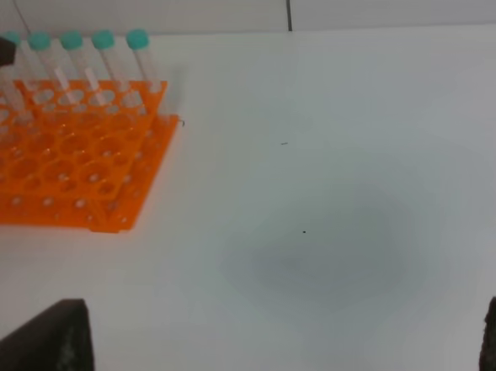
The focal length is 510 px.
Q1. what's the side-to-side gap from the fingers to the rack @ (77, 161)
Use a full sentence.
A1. The off-center distance of the rack @ (77, 161) from the gripper centerline is 18.9 centimeters to the left.

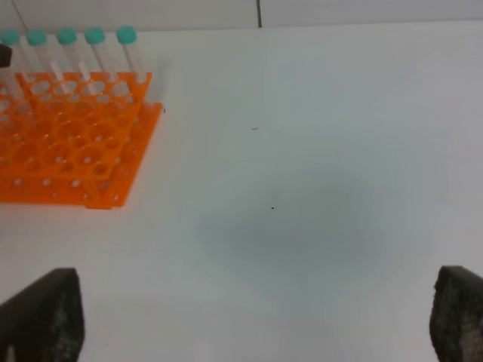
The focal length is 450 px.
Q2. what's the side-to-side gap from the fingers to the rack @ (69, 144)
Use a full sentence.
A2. The off-center distance of the rack @ (69, 144) from the gripper centerline is 18.9 centimeters to the left.

